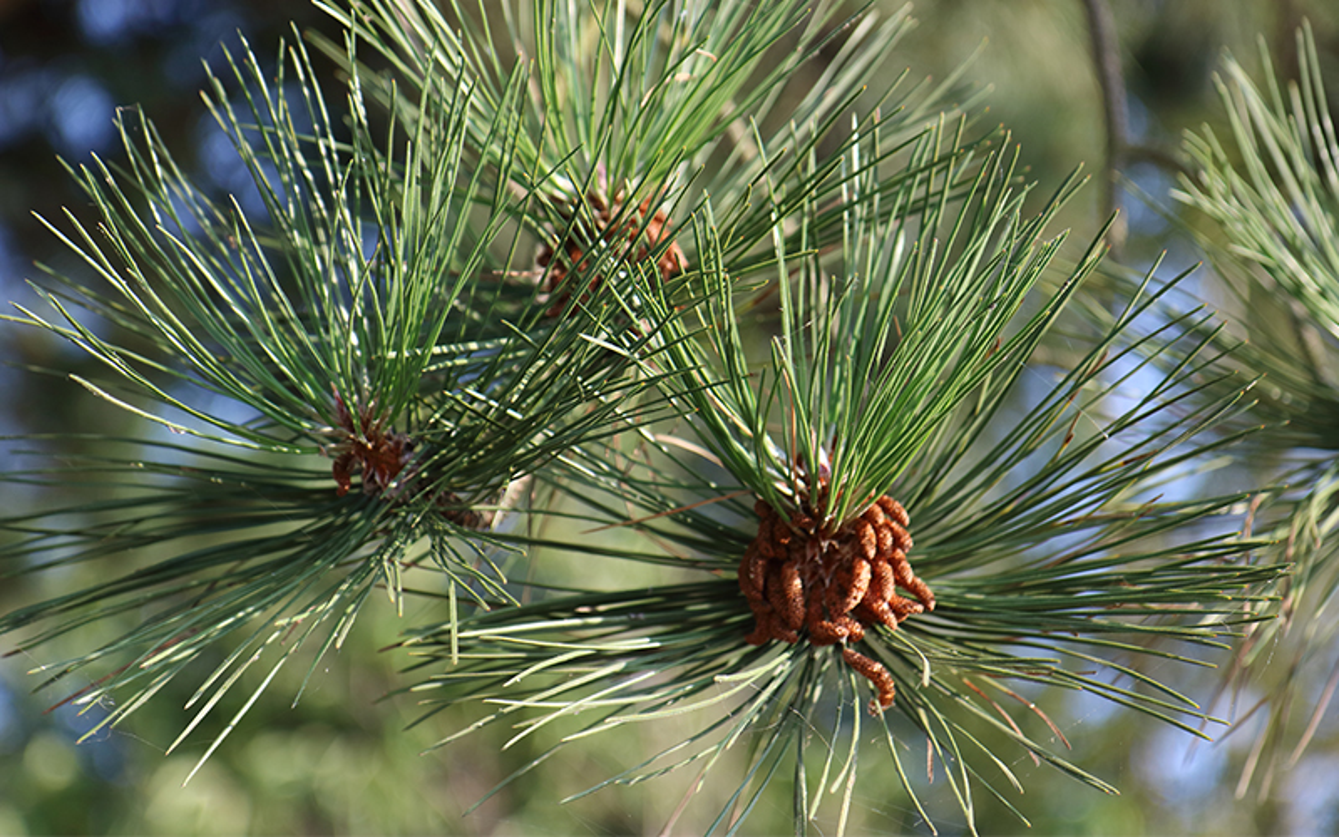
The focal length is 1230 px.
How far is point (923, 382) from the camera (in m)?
0.322
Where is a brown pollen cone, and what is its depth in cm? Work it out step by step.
Location: (832, 581)
Edges: (743, 554), (931, 610)
Span in the image = sqrt((931 - 743)**2 + (610 - 554)**2) = 196 px
True span ~ 5.5 cm
Depth = focal length * true span / span in the image = 1230 * 5.5 / 196 = 34.5 cm
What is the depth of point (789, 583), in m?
0.340
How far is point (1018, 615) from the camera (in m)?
0.348
